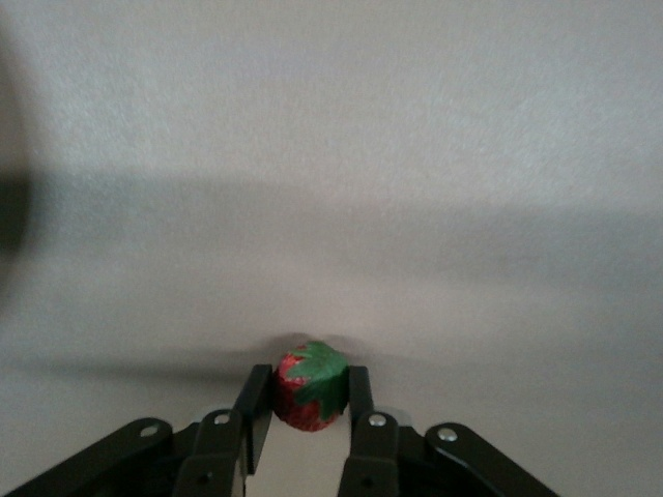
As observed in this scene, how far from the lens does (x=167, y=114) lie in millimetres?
148

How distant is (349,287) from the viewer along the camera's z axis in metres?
0.163

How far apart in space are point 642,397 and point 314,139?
0.182 m

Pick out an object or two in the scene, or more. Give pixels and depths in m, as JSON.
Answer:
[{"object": "strawberry", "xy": [309, 388], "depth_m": 0.141}]

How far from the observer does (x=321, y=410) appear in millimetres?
143

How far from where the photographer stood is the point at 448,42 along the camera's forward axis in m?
0.147

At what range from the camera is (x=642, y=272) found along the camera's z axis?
16.7 centimetres

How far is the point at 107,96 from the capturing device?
14.6 centimetres

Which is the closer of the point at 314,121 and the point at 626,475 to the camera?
the point at 314,121

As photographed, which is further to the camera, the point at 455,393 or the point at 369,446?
the point at 455,393

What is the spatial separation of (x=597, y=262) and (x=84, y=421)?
226 millimetres

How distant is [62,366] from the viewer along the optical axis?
164mm

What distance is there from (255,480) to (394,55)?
7.30 inches

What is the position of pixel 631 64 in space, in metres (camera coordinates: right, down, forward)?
(0.113, -0.072, 0.151)

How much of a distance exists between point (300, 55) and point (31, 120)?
10.1 cm

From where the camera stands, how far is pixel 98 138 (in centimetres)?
14.8

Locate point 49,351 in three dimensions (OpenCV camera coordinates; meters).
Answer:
(-0.117, 0.040, 0.162)
